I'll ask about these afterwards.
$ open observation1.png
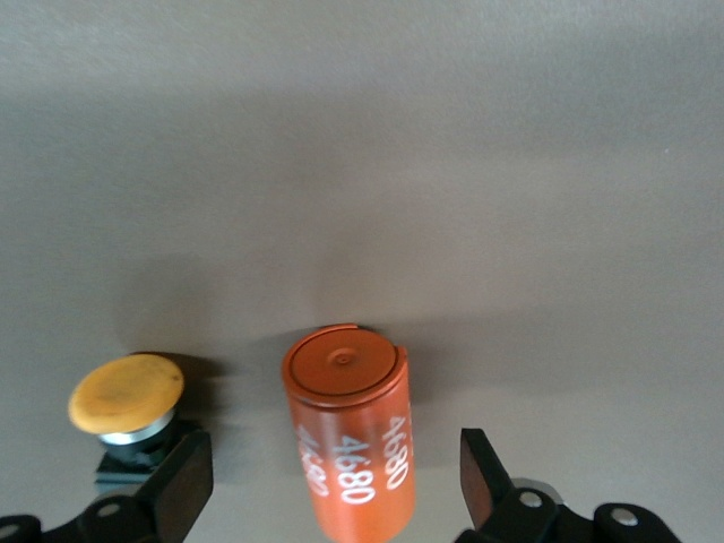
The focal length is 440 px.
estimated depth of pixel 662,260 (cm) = 16
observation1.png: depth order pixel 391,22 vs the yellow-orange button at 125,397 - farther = yellow-orange button at 125,397
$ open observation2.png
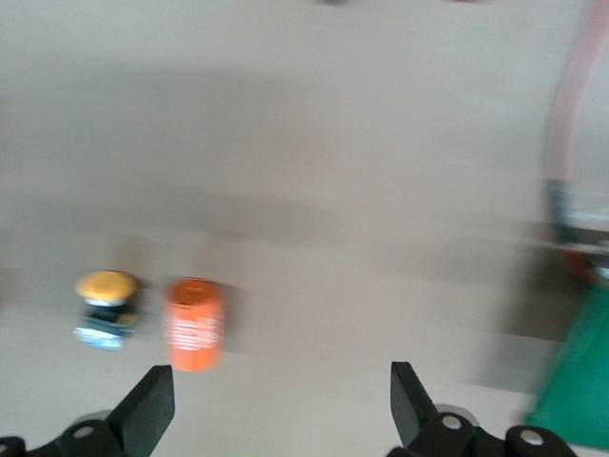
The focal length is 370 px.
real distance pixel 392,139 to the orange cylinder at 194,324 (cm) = 23
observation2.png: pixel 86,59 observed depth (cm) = 28
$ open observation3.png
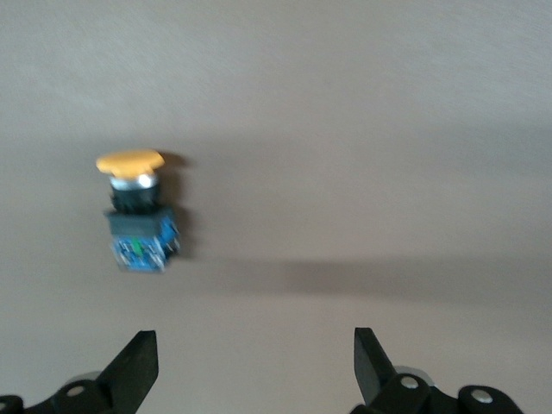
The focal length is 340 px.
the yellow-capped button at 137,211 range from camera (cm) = 22
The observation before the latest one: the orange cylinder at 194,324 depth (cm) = 33
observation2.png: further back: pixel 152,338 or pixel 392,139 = pixel 152,338
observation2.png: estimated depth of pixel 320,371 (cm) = 40
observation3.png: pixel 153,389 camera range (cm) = 30
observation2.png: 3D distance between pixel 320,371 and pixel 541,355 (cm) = 22
